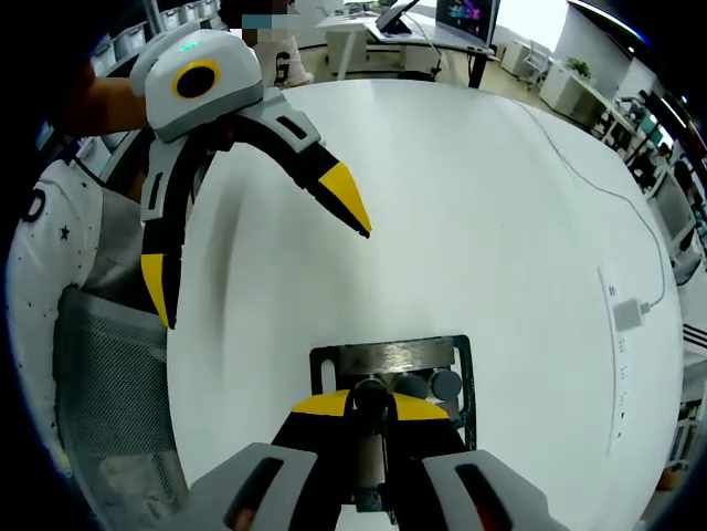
the dark rubber stopper at (369, 399) distance from viewpoint = 113 mm
pixel (227, 157) distance from viewpoint = 282 mm
pixel (298, 146) distance from viewpoint = 124 mm
pixel (420, 293) distance from viewpoint = 207 mm
pixel (436, 190) distance from viewpoint = 246 mm
